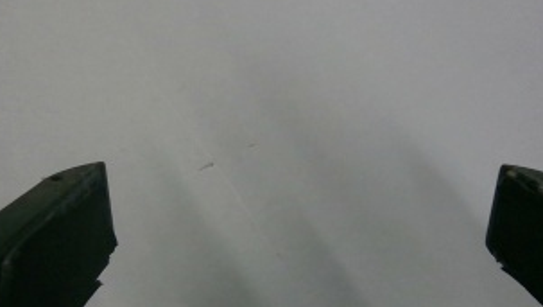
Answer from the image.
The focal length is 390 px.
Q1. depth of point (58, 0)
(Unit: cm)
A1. 16.6

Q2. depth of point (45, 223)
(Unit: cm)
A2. 6.3

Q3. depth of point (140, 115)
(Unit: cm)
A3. 15.0

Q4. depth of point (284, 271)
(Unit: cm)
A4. 13.3

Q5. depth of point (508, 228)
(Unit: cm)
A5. 8.7

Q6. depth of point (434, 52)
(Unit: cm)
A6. 17.5

